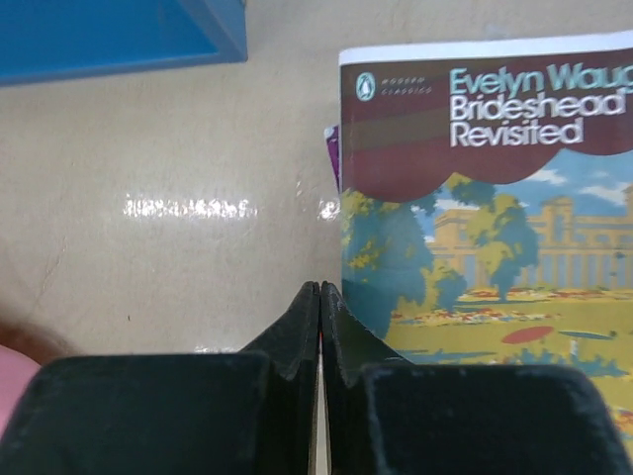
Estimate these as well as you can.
Operator: In three-dimensional space, how far apart are the surface at (21, 265) and the surface at (231, 64)?
Robot: 19 cm
Operator: Would the surface at (60, 198) be more than 20 cm from the camera in this shot? (yes/no)
Robot: Yes
Operator: closer one? the surface at (551, 238) / the surface at (111, 89)
Robot: The surface at (551, 238)
Operator: How far away from the viewer does the surface at (21, 265) sit?
Robot: 25 cm
Operator: How much distance separates the camera from the surface at (21, 201)?
Robot: 25 cm
Operator: Does the surface at (297, 155) sit beyond the 29 cm mark from the camera? (yes/no)
Robot: No
Operator: Estimate the distance that separates the surface at (111, 89) and the surface at (21, 201).
Robot: 9 cm
Operator: depth of the surface at (231, 64)
Robot: 23 cm
